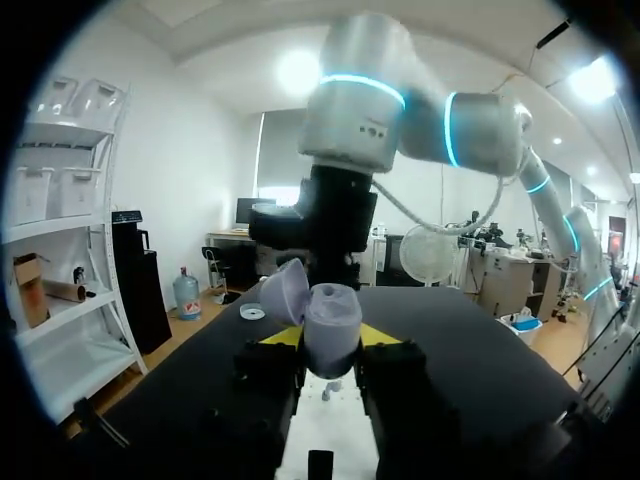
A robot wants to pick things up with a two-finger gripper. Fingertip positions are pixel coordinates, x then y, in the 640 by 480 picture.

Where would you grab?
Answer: [[315, 392], [346, 400]]

